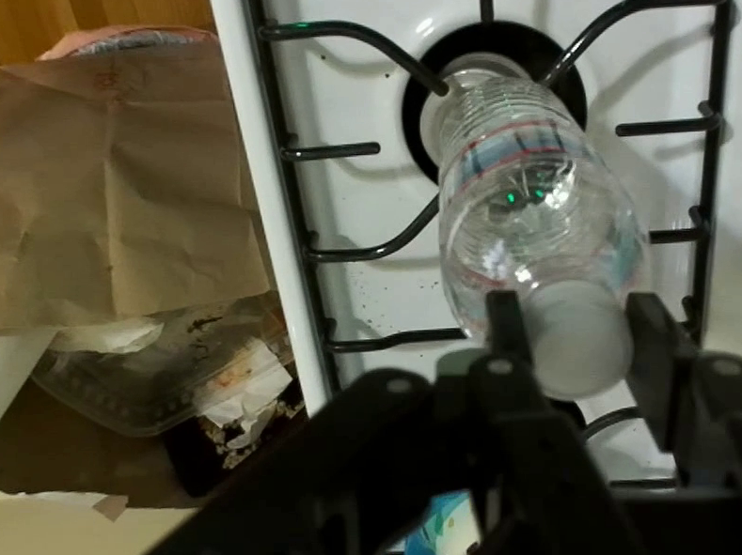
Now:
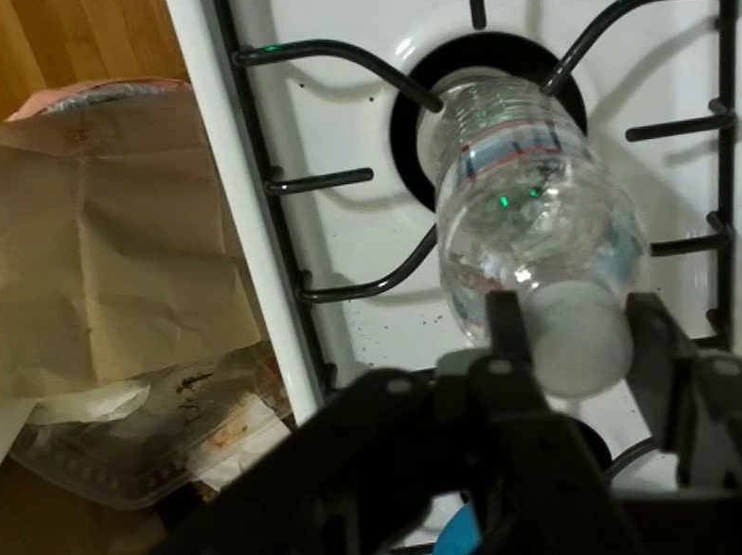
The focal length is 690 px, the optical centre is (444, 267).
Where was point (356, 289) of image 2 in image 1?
[359, 252]
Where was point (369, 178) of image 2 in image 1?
[377, 152]
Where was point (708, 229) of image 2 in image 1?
[689, 222]
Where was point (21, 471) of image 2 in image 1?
[39, 393]
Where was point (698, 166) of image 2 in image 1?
[685, 163]
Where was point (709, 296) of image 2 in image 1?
[686, 284]
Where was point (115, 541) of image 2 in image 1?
[121, 465]
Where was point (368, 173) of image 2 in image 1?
[376, 147]
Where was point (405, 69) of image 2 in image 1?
[418, 54]
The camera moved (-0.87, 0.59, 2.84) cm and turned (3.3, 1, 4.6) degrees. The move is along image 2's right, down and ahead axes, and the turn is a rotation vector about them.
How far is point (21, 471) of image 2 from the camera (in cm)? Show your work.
In image 1: (39, 393)
Lens distortion: small
Corrected for the turn = (39, 393) rotated by (-3.3, -1, -4.6) degrees = (30, 470)
Parallax in x = 30 - 21 = 9 px, too small to triangulate
Depth by eye ≈ 56.3 cm
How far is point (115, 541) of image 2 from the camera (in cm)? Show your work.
In image 1: (121, 465)
Lens distortion: small
Corrected for the turn = (121, 465) rotated by (-3.3, -1, -4.6) degrees = (119, 537)
Parallax in x = 119 - 115 = 4 px, too small to triangulate
Depth by eye ≈ 60.1 cm
